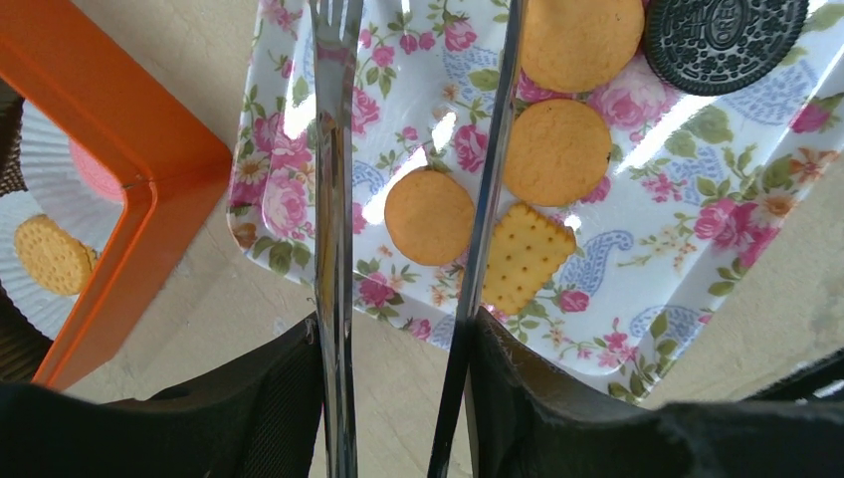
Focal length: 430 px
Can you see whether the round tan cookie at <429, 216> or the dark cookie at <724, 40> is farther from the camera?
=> The round tan cookie
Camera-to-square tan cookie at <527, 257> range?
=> 18.3 centimeters
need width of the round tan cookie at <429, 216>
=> 3.9 centimeters
